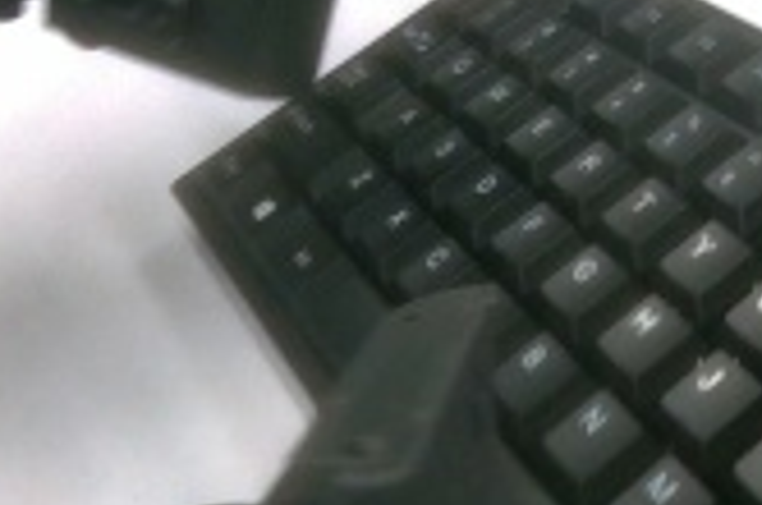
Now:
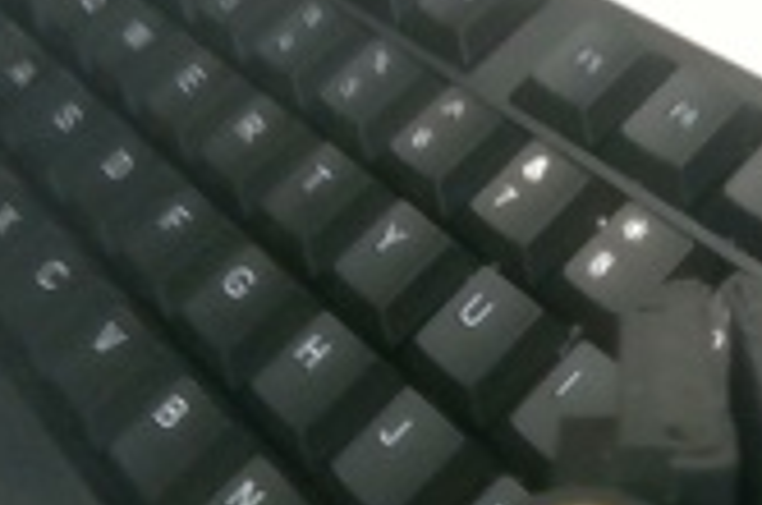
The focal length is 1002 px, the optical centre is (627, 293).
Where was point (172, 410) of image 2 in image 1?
[534, 356]
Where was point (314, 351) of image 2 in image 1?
[645, 321]
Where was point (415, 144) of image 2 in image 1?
[722, 182]
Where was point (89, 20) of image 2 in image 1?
[458, 81]
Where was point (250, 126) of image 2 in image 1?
[589, 162]
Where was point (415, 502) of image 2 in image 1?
[727, 429]
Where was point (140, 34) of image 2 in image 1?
[501, 92]
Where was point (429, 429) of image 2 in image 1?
[737, 380]
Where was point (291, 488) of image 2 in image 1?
[628, 414]
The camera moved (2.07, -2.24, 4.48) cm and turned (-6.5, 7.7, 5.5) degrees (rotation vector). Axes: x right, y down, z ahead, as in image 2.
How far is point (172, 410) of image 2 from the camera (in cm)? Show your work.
In image 1: (534, 356)
Lens distortion: small
Without the rotation = (534, 356) rotated by (6.5, -7.7, -5.5) degrees = (397, 258)
Parallax in x = 397 - 172 = 225 px
Pixels from centre = 397 - 627 = -230 px
Depth = (focal length * move right - pixels from centre * move ahead) / parallax = (1002 * 2.07 - (-230) * 4.48) / 225 = (2074.14 - (-1030.4)) / 225 = 3104.54 / 225 = 13.8 cm
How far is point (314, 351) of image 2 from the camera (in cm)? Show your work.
In image 1: (645, 321)
Lens distortion: small
Without the rotation = (645, 321) rotated by (6.5, -7.7, -5.5) degrees = (507, 212)
Parallax in x = 507 - 314 = 193 px
Pixels from centre = 507 - 627 = -120 px
Depth = (focal length * move right - pixels from centre * move ahead) / parallax = (1002 * 2.07 - (-120) * 4.48) / 193 = (2074.14 - (-537.6)) / 193 = 2611.74 / 193 = 13.5 cm
